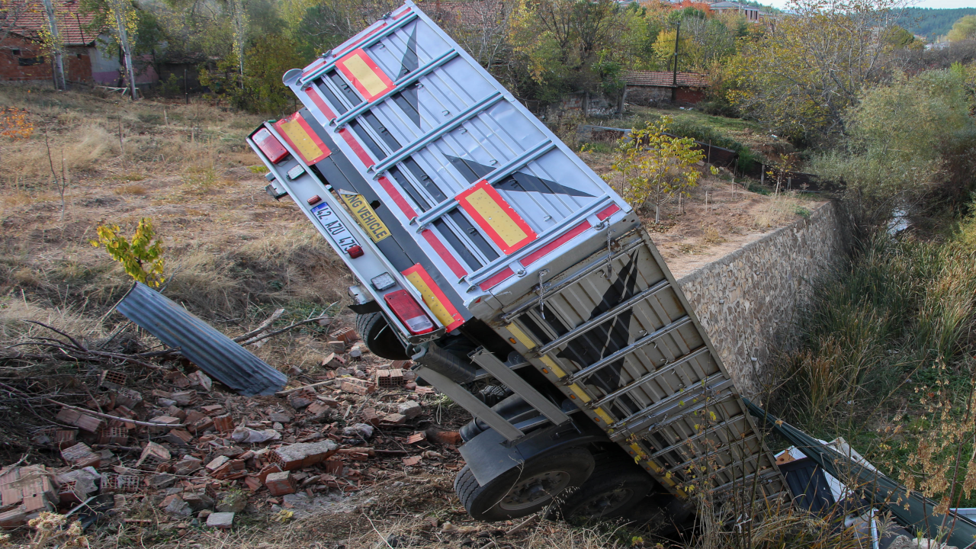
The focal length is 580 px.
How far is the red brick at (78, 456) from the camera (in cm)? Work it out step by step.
Endpoints: (62, 458), (99, 455)
Physical size ≈ 28.1 cm
Size in the image = sqrt((99 - 62)^2 + (458 - 455)^2) = 37 px
Depth = focal length * physical size / size in the image = 580 * 28.1 / 37 = 440.5 cm
